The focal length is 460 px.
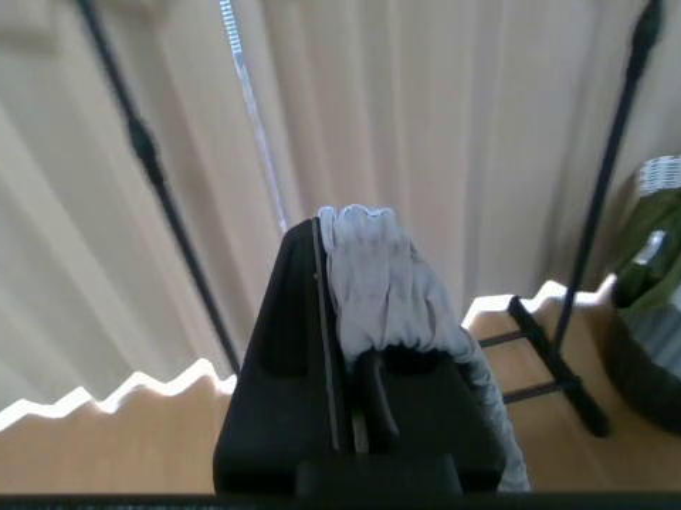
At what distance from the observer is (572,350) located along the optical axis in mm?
1260

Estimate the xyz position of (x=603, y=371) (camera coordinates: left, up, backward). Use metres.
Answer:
(-0.643, -0.288, -1.210)

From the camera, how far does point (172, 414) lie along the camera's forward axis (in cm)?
127.5

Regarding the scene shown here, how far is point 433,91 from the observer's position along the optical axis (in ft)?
2.889

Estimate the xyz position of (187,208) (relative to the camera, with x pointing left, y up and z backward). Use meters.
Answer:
(0.318, 0.096, -0.943)

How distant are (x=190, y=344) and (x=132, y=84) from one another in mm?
723

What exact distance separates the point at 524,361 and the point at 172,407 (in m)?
0.970

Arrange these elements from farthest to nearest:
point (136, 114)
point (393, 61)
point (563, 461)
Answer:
point (563, 461) → point (393, 61) → point (136, 114)

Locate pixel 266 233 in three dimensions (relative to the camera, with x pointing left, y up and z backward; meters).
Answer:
(0.164, 0.048, -1.004)

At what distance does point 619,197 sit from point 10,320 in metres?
1.440

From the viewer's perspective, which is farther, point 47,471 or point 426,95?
point 47,471

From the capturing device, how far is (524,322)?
1.334 metres

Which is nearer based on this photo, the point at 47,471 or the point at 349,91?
the point at 349,91

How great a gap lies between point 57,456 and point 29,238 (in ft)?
2.307

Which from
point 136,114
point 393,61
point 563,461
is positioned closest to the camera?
point 136,114

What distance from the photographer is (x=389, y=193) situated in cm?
101.4

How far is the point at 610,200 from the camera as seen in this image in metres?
1.134

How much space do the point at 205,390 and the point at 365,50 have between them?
1003mm

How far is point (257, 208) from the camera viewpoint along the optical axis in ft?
3.139

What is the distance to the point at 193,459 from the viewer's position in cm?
117.9

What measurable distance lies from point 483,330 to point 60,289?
1.095 m

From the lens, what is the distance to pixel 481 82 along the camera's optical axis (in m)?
0.890
